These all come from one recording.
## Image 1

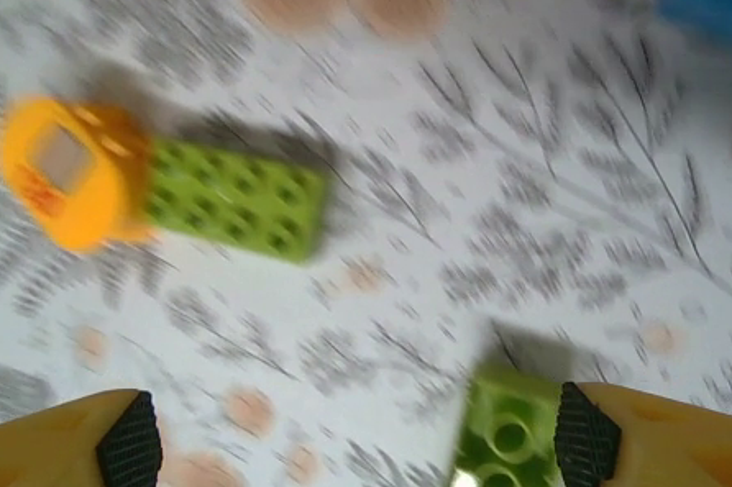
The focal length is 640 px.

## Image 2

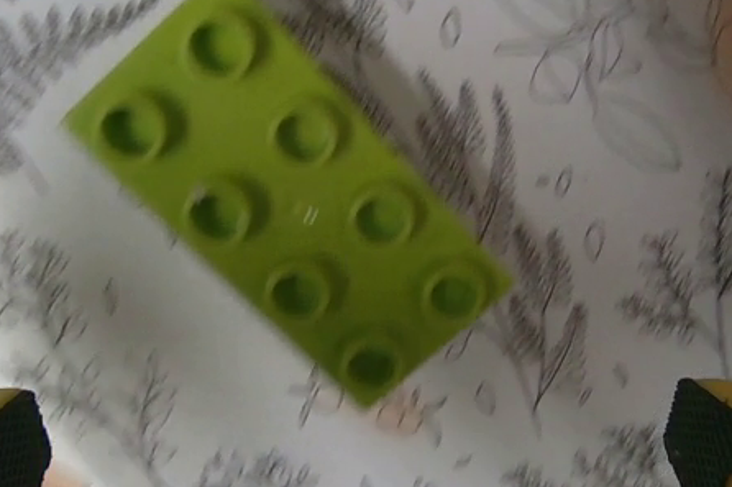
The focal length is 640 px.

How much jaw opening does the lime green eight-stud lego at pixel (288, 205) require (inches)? Approx. 1.2 inches
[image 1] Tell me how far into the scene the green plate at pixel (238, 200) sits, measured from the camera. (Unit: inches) Approx. 8.6 inches
